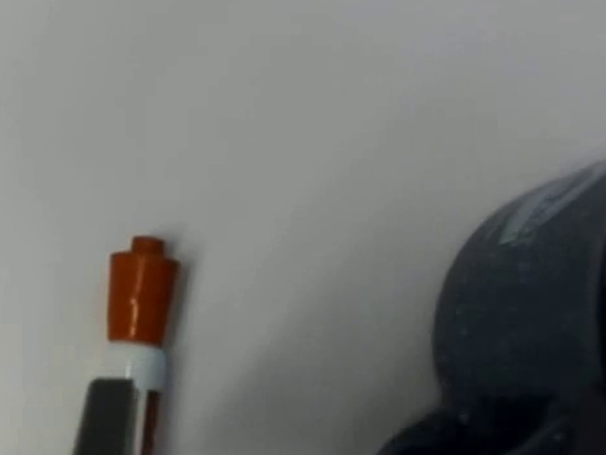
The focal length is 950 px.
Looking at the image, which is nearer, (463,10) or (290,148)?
(290,148)

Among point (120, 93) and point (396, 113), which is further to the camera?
point (396, 113)

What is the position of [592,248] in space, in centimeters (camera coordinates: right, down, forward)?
(5.3, 0.4, 18.5)

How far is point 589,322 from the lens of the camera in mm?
180

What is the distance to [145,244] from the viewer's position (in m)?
0.251

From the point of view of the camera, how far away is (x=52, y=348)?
0.805ft

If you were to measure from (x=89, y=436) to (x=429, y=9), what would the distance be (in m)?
0.194

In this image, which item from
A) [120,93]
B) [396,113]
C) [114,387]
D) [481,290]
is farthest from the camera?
[396,113]

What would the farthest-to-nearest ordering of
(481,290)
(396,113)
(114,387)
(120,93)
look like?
(396,113)
(120,93)
(481,290)
(114,387)

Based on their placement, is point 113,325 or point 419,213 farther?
point 419,213

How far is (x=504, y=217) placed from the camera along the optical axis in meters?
0.258

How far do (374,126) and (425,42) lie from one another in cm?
3.0

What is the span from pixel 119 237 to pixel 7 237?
3.0cm

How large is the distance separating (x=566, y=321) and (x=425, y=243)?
3.56 inches

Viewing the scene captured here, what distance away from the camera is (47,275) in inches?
9.75

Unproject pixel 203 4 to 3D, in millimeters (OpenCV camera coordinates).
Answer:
(-28, -62, 271)

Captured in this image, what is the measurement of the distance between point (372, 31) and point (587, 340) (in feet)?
0.433

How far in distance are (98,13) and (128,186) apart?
0.159 ft

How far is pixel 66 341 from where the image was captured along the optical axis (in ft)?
0.809

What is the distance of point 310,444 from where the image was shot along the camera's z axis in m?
0.261

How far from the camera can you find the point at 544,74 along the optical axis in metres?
0.296

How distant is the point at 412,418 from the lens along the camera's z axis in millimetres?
270

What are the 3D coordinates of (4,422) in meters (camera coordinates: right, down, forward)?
(-0.078, 0.051, 0.239)
